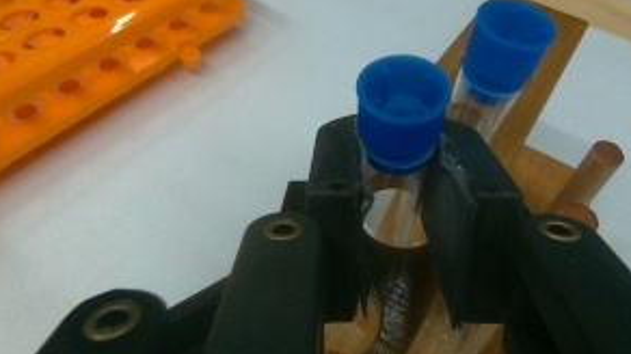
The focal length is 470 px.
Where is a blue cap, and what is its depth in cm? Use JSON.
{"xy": [403, 85], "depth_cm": 7.3}
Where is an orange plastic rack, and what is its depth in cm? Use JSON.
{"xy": [39, 20], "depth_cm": 21.8}
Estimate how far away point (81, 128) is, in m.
0.237
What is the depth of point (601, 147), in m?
0.144
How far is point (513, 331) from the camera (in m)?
0.072
